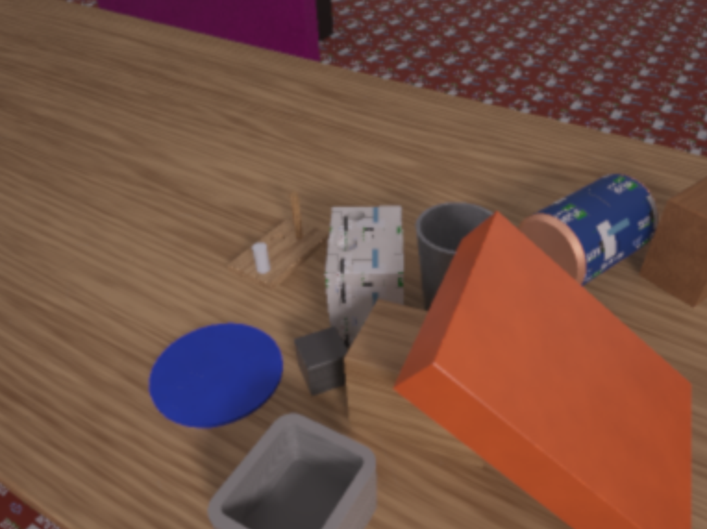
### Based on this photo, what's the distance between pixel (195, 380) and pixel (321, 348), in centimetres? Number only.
10.0

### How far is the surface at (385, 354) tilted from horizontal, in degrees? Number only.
0

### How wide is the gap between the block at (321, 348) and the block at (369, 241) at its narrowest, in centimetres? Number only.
0.6

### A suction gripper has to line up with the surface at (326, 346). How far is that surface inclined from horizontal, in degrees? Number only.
0

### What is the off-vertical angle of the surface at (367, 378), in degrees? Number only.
0

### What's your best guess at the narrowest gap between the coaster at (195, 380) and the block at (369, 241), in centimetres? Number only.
4.0

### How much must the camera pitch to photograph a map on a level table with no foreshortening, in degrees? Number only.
50

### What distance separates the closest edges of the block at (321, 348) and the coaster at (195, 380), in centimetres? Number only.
1.1

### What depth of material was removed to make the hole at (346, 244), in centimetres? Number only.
0.6

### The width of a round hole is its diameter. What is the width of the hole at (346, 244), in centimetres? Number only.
1.7

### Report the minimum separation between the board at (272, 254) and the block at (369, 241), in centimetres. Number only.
4.1

